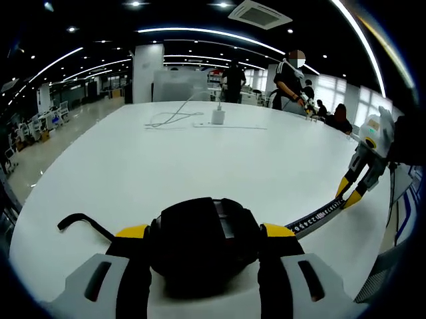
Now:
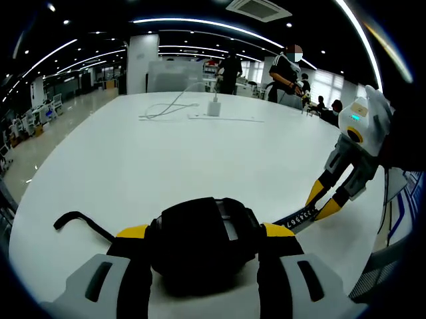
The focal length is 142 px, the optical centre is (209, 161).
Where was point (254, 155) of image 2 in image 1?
[258, 162]
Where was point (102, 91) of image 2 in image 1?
[108, 100]
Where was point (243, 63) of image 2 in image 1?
[247, 71]
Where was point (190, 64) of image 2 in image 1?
[195, 73]
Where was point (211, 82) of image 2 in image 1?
[216, 91]
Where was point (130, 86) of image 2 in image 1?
[136, 95]
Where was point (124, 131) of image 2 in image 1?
[129, 138]
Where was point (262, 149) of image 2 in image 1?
[266, 156]
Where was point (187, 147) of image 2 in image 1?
[191, 154]
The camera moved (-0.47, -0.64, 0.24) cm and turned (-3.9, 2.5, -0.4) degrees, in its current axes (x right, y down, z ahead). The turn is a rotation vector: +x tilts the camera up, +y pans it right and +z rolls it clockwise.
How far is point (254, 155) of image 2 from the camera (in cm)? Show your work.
Same point in image 1: (258, 162)
Lens distortion: small
With the camera's turn undone = (258, 162) rotated by (3.9, -2.5, 0.4) degrees = (251, 153)
Shift in x = 251 - 254 = -3 px, too small to triangulate
Depth by eye ~ 30.0 cm
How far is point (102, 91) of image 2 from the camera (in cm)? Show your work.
Same point in image 1: (108, 100)
Lens distortion: too large to triangulate
Depth by eye ~ 340.7 cm
